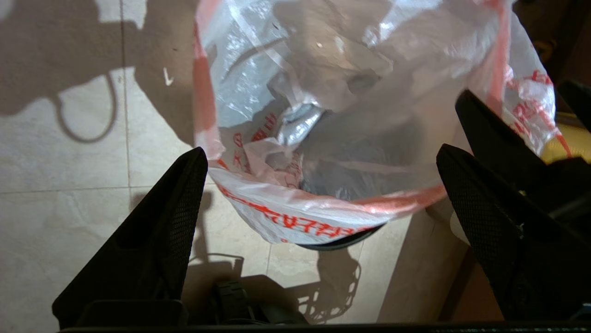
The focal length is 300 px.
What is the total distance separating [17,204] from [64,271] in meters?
0.15

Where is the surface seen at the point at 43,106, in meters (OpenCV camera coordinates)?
(-0.390, -0.100, 0.461)

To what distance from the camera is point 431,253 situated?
1.08m

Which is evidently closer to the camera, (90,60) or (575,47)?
(90,60)

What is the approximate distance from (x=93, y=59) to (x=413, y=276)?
44.50 inches

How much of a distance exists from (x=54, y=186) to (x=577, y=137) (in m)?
0.99

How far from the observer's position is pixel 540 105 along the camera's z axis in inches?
17.06

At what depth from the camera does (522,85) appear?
1.481 ft

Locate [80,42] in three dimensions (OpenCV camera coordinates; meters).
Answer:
(-0.326, -0.195, 0.451)

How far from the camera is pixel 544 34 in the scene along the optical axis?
845 mm

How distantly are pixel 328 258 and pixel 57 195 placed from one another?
2.136 feet

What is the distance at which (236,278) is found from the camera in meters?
0.74

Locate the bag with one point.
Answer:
(295,217)

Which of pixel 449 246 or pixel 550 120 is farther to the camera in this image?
pixel 449 246

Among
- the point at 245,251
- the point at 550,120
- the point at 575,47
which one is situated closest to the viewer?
the point at 550,120

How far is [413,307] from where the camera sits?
1.17 m

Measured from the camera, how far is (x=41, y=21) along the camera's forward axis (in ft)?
1.39

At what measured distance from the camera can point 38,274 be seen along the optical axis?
21.65 inches
